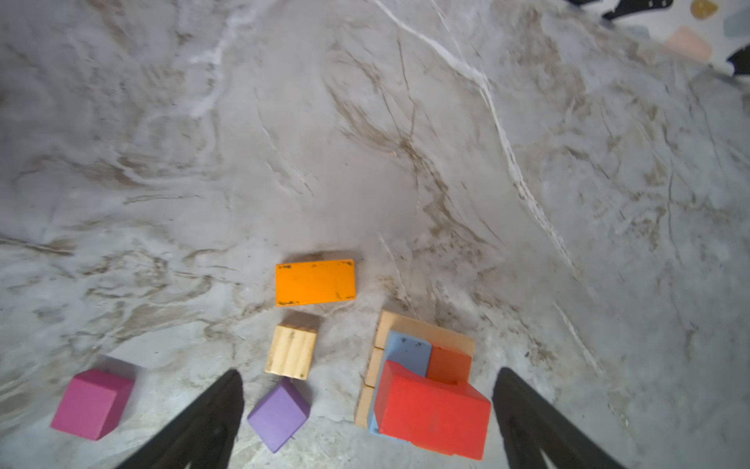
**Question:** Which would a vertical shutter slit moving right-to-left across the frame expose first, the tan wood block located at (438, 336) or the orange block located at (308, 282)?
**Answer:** the tan wood block

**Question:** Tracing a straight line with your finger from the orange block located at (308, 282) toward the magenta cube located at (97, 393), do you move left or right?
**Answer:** left

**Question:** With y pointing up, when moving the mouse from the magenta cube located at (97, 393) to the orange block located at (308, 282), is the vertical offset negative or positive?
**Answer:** positive

